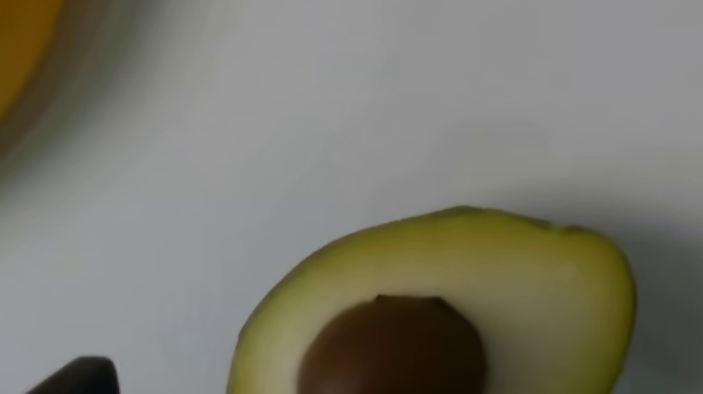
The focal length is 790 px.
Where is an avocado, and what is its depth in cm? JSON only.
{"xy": [437, 354], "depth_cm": 14.4}
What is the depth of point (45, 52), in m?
0.195
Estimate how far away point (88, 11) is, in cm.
19.2
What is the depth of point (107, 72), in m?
0.195
